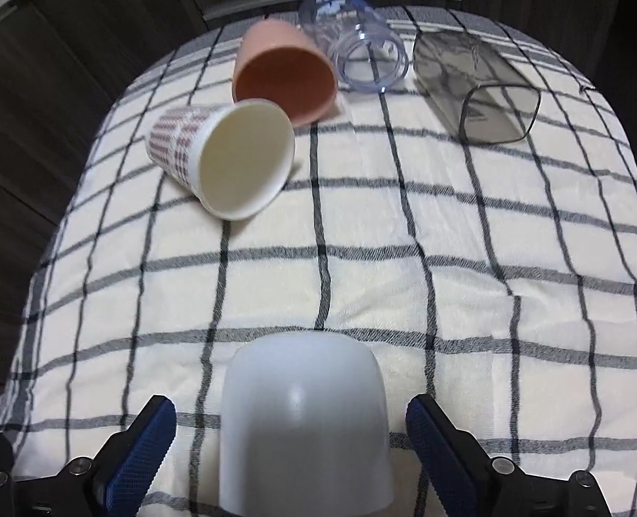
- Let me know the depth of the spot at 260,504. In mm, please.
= 85
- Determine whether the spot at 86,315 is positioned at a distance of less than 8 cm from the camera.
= No.
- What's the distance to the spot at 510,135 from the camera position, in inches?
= 8.5
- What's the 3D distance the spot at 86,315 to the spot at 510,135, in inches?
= 14.0
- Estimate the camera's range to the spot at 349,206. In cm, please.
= 20.4
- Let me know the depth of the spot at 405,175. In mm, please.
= 210
